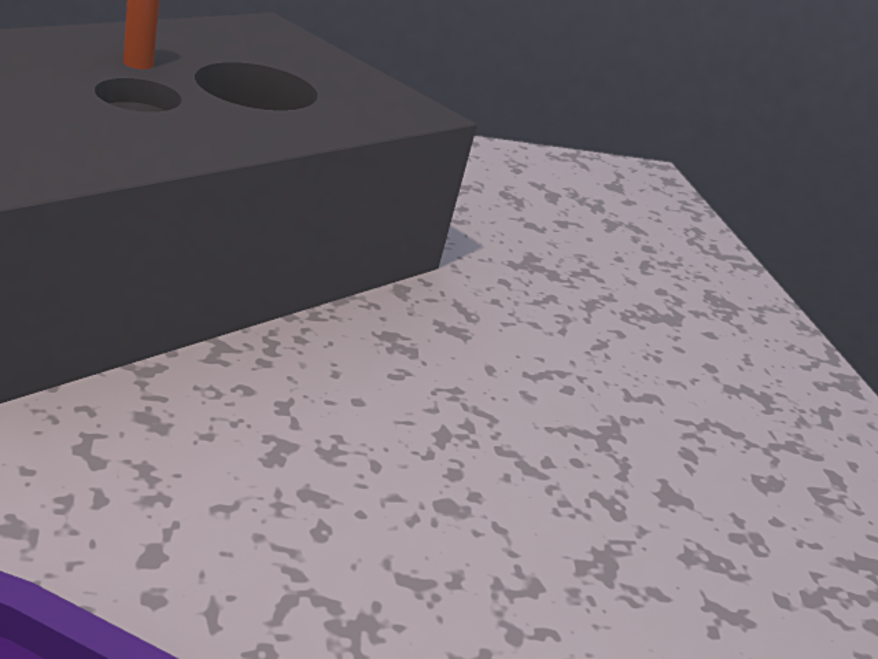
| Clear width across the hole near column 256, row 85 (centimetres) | 4.4 |
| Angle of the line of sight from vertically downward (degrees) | 59 |
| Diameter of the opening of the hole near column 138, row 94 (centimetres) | 2.8 |
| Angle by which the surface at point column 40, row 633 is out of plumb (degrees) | 0 |
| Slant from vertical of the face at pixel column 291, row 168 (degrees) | 0 |
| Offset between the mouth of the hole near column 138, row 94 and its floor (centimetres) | 0.9 |
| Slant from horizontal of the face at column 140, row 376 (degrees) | 0 |
